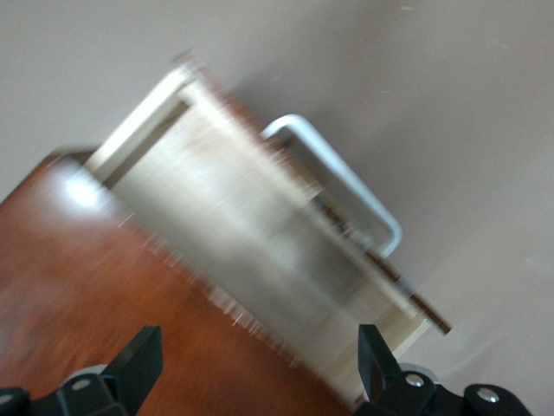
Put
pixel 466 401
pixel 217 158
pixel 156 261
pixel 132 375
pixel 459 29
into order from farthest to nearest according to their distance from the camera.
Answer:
pixel 459 29 → pixel 217 158 → pixel 156 261 → pixel 132 375 → pixel 466 401

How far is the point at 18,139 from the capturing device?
0.398 m

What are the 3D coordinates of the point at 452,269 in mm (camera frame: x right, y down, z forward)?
(263, 89, 509)

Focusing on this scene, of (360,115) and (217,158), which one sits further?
(360,115)

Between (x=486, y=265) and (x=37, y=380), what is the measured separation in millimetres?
567

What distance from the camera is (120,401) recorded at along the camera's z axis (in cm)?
11.6

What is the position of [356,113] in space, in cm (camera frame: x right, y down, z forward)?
(10.1, -13.0, 44.1)

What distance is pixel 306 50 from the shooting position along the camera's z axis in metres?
0.417

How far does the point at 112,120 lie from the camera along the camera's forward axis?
1.334ft

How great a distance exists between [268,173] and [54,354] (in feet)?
0.745

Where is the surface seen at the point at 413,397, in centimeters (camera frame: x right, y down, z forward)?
(3.9, 5.4, 9.7)

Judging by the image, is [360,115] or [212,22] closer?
[212,22]

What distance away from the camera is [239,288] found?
1.185ft

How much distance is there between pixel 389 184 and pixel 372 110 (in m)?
0.103

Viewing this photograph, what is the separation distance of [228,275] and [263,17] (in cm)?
30.7

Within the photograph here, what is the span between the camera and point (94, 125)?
0.405 meters

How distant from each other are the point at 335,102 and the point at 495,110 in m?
0.231

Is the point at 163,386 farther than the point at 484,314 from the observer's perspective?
No

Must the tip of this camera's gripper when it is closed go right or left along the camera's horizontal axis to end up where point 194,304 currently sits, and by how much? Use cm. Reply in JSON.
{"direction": "left", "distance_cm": 5.3}

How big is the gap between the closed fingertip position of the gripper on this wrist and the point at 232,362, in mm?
114

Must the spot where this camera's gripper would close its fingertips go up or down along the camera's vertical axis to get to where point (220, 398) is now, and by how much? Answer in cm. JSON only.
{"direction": "down", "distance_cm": 8.6}

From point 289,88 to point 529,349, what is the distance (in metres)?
0.579

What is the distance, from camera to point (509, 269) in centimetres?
52.2

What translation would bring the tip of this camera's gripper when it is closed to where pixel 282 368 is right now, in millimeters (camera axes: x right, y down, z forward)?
(13, 64, 104)

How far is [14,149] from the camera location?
400mm

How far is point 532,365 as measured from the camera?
56.7cm

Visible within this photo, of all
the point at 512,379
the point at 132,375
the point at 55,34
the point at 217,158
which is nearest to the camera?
the point at 132,375
